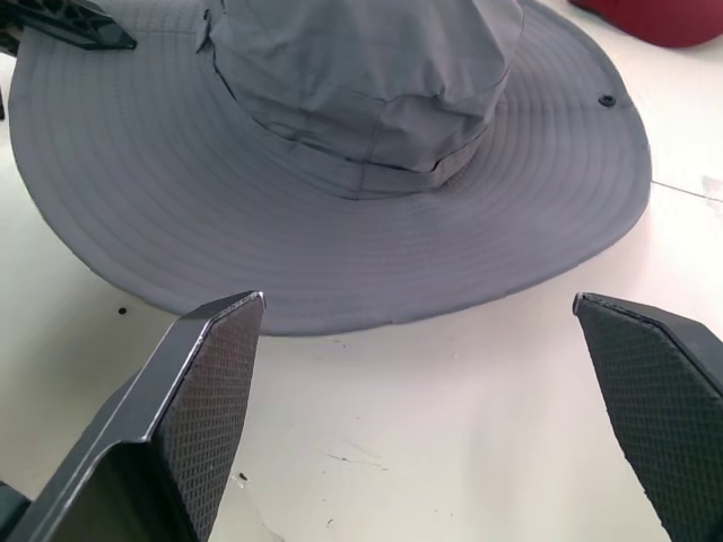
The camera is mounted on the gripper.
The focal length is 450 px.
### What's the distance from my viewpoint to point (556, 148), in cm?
24.0cm

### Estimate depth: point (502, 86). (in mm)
190mm

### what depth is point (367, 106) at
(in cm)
17.1cm

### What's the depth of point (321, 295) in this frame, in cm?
17.5cm

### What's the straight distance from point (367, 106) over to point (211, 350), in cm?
12.9cm

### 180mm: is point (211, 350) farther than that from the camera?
no

